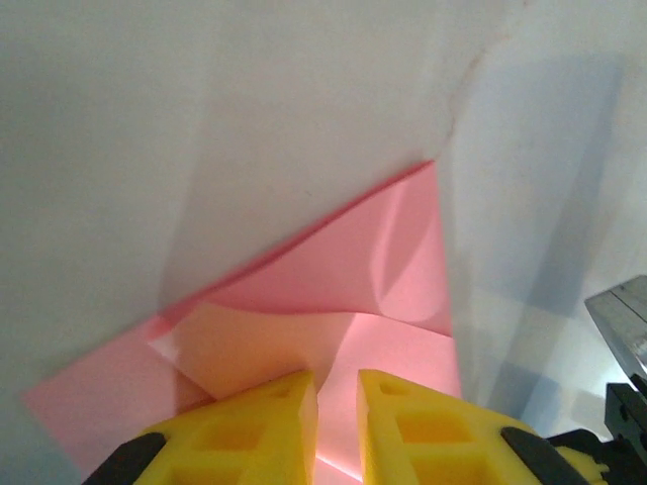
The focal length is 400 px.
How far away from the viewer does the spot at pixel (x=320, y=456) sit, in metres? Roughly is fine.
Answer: Around 0.10 m
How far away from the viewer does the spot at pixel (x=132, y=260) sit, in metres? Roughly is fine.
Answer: Around 0.06 m
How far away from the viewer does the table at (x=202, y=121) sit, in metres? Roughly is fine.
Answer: Around 0.07 m
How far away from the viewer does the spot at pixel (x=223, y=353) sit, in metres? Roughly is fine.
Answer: Around 0.08 m
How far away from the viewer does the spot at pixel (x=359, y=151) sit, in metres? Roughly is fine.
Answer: Around 0.09 m
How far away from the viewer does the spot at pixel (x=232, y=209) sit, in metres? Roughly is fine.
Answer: Around 0.07 m
